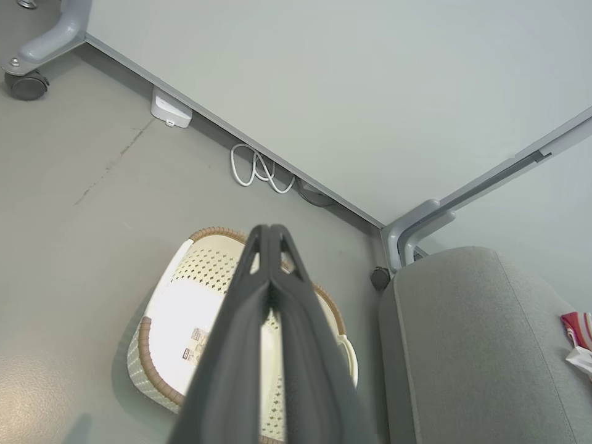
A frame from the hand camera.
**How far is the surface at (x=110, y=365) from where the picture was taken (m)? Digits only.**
0.396

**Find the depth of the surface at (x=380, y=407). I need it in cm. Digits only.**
65.0

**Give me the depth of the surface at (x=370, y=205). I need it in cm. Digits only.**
88.4

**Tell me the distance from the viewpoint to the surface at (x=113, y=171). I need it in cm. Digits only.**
54.5

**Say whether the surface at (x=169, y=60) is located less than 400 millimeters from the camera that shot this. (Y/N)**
N

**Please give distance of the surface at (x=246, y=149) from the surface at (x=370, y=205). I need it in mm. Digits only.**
390

